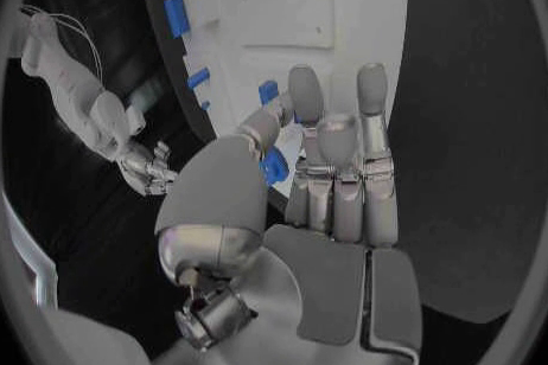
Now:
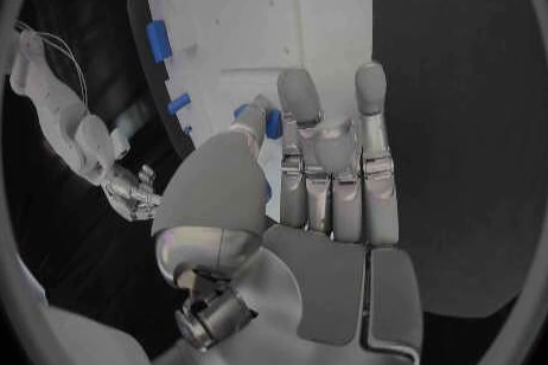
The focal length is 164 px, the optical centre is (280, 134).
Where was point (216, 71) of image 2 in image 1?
[240, 47]
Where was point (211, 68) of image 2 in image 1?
[234, 44]
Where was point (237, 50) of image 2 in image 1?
[264, 26]
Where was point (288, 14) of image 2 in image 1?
out of view
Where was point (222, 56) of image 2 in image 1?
[247, 32]
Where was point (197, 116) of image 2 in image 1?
[216, 92]
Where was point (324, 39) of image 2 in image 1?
[357, 22]
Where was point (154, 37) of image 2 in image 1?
[172, 12]
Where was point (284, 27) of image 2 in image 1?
[316, 6]
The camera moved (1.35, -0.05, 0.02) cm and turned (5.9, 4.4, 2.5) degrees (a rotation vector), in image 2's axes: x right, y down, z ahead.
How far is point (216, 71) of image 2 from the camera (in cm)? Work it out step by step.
Match in image 1: (240, 47)
Lens distortion: too large to triangulate
Estimated depth ≈ 20.4 cm
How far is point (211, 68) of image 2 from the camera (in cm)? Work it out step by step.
Match in image 1: (234, 44)
Lens distortion: too large to triangulate
Estimated depth ≈ 20.7 cm
